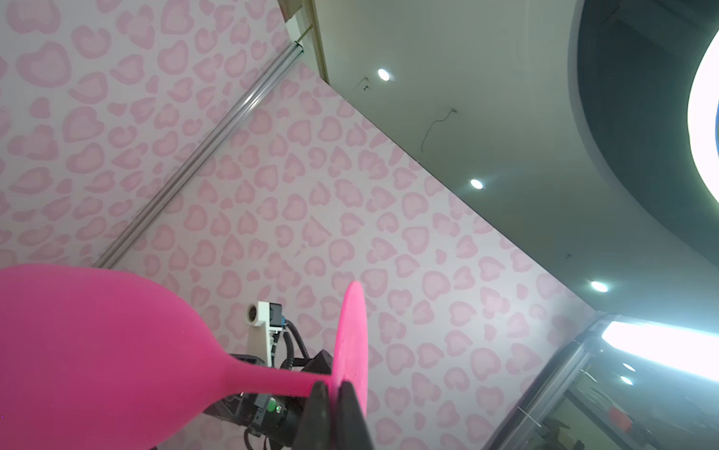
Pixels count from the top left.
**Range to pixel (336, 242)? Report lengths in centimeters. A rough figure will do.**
86

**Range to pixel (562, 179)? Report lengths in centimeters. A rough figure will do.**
237

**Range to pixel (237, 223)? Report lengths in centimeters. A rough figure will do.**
86

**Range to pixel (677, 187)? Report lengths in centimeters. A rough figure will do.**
208

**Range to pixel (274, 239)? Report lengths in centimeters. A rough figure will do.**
86

